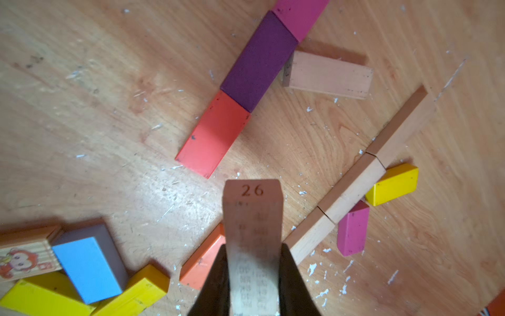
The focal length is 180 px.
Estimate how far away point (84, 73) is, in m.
0.117
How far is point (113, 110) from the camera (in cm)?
12.7
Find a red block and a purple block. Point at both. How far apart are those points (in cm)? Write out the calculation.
Red block: at (212, 136), depth ≈ 13.5 cm
Purple block: at (259, 63), depth ≈ 12.8 cm
Offset across the image ≈ 6.0 cm
Depth offset = 13.5 − 12.8 = 0.7 cm
Distance = √(offset across the image² + depth offset²) = √(6.0² + 0.7²) = 6.0 cm
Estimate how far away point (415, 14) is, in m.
0.161
